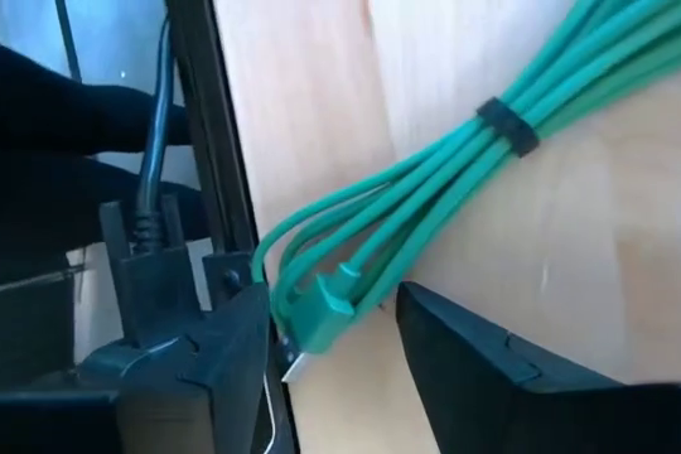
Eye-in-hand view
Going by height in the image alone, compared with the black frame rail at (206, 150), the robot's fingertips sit lower.
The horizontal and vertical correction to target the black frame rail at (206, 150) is 4.0 cm left and 3.3 cm up.
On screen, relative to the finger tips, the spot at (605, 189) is higher.
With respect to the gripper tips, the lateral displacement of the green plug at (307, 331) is 0.9 cm left.
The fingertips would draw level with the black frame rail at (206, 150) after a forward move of 3.0 cm.
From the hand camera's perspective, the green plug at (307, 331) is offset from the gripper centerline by 0.5 cm down.
